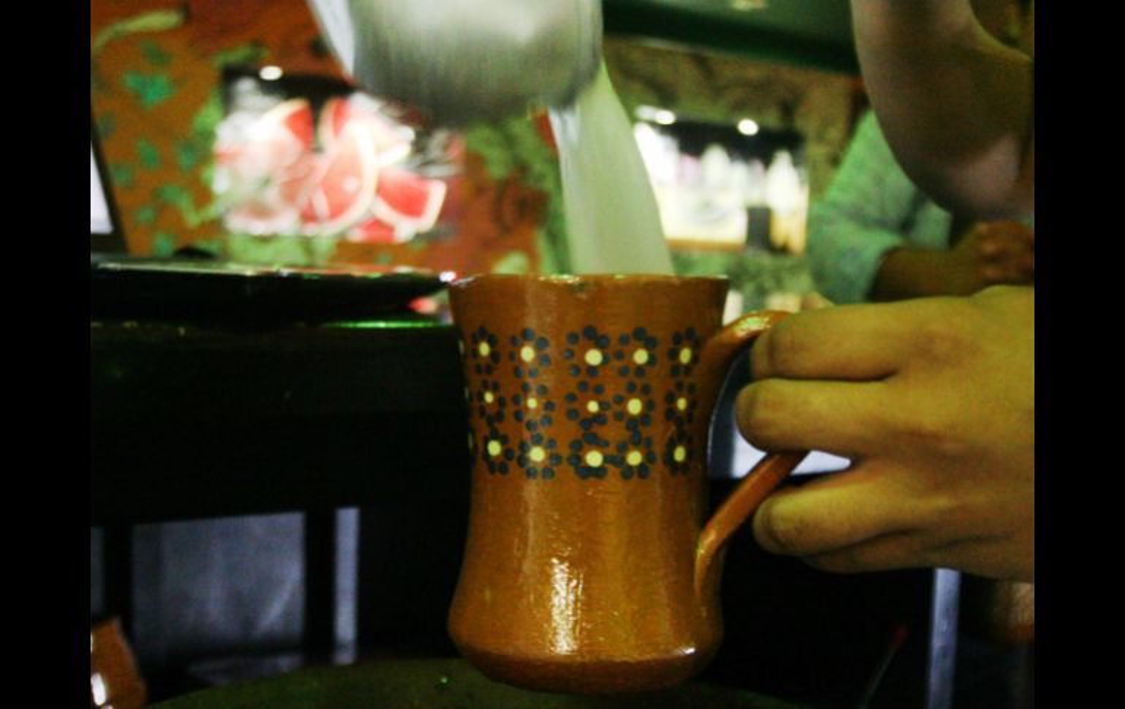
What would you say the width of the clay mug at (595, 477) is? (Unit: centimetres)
9.9 cm
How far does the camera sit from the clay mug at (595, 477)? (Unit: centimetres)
54.4 cm
